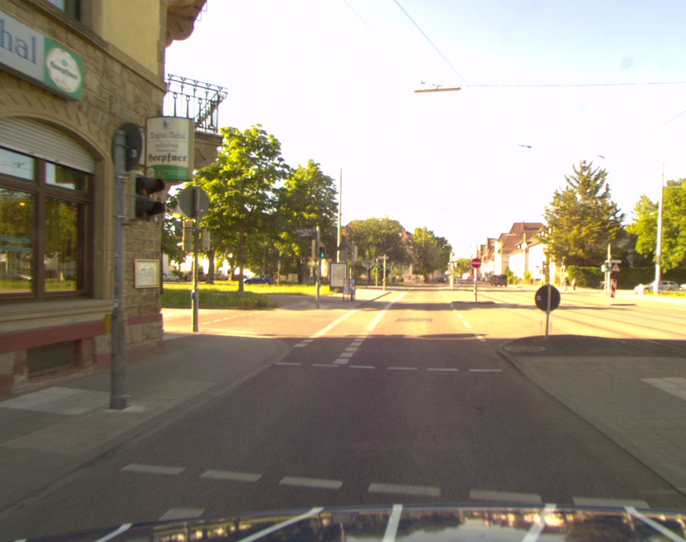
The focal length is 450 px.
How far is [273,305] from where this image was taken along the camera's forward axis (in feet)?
72.2

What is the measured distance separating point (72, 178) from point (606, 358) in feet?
31.2

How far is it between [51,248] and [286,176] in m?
17.6

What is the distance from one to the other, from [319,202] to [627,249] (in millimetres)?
39054

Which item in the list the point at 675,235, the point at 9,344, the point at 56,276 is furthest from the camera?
the point at 675,235

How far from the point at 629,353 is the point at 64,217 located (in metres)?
10.2

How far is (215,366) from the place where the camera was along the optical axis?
8.68 m

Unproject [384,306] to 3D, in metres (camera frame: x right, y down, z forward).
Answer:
(2.37, 1.84, 23.33)

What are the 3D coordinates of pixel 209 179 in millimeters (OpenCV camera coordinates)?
(-6523, -4666, 24268)

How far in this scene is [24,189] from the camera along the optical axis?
673cm

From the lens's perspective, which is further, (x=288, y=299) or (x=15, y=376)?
(x=288, y=299)

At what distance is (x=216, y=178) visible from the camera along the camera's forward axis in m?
24.5

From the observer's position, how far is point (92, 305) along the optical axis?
7.62 m

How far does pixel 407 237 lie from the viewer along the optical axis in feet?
247

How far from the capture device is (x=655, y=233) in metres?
39.2

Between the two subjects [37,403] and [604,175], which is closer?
[37,403]

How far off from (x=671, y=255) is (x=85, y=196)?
45436 mm

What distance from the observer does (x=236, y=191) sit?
22.6 meters

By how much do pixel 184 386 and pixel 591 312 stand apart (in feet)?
55.5

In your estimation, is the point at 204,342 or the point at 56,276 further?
the point at 204,342

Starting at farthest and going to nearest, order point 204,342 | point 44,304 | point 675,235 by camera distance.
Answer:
point 675,235 → point 204,342 → point 44,304

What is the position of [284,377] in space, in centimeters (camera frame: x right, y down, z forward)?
(-91, 181, 779)

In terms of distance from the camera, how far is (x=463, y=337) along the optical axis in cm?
1145
